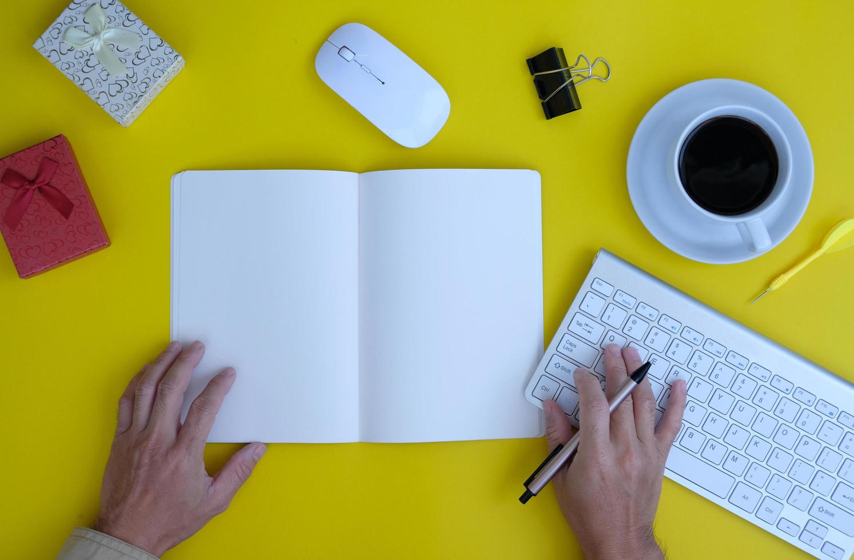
1. Test: the white coffee cup width greater than 0.05 m?
yes
2. Between the two, the silver pen and the white wireless mouse, which is the larger?
the silver pen
3. Could you tell me how far apart the white wireless mouse seen at (383, 84) and the white saucer seen at (675, 207) really are? Round it.
approximately 0.24 m
4. From this photo, how wide is the white saucer? Round it.
approximately 0.14 m
5. For a two-finger grasp, how wide is the open notebook? Round it.
approximately 0.29 m
6. What's the minimum gripper opening that fits around the white wireless mouse? Round it.
approximately 0.06 m
7. The open notebook — depth? Round it.
approximately 0.56 m
